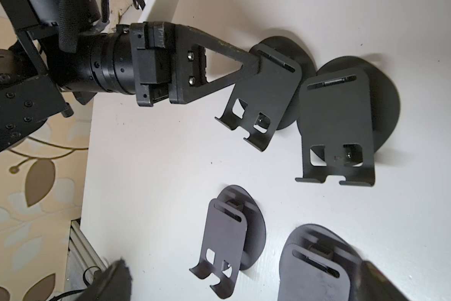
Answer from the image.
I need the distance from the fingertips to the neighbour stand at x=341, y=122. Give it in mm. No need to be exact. 147 millimetres
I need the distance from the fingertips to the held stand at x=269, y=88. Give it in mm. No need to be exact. 182 millimetres
